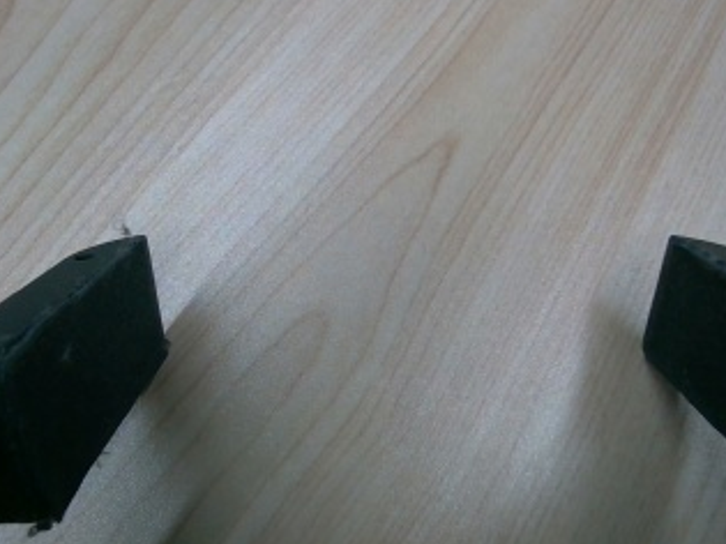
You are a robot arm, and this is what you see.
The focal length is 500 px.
I want to know how far the spot at pixel (344, 524) is from the camera. No need to be exact. Don't use digits.
Answer: Eight centimetres.
What's the distance from my viewpoint to the spot at pixel (704, 153)? No need to be exact. Don't use digits.
Answer: Eleven centimetres.
Next, the distance between the spot at pixel (203, 38) and the spot at pixel (349, 197). No need to be exact. Don't use digits.
Answer: Six centimetres.
How much extra depth does the spot at pixel (144, 24) have over the spot at pixel (392, 335)? No need to be exact. Don't use digits.
Answer: Three centimetres.
Find out if the spot at pixel (203, 38) is farther than 8 centimetres from the camera
(Y/N)
Answer: Y.
how far away is the spot at pixel (349, 197) from the camera in this shot
No need to be exact. Don't use digits.
Answer: Eleven centimetres.
The spot at pixel (439, 132) is less than 5 centimetres from camera, true? (Y/N)
Answer: N.
